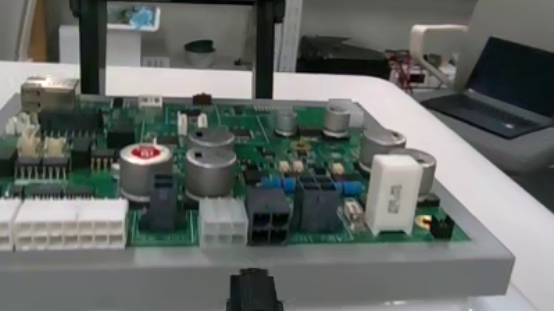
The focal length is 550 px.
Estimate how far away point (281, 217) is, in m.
0.171
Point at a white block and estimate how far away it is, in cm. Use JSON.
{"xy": [395, 186], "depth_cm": 17.7}
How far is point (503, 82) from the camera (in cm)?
171.6
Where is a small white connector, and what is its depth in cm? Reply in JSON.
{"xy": [217, 221], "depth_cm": 16.7}
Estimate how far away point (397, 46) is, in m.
3.038
